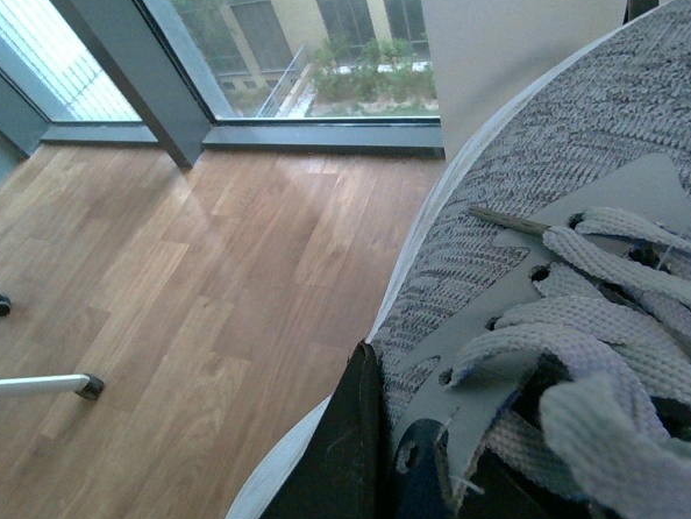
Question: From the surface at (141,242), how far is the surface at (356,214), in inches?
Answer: They're about 24.1 in apart.

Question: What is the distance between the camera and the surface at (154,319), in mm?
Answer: That's 1064 mm.

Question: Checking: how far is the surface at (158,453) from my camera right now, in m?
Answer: The depth is 0.849 m.

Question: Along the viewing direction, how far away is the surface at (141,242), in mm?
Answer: Depth: 1255 mm.

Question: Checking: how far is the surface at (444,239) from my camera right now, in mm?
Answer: Looks like 106 mm.

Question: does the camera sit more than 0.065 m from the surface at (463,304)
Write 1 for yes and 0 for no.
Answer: 1

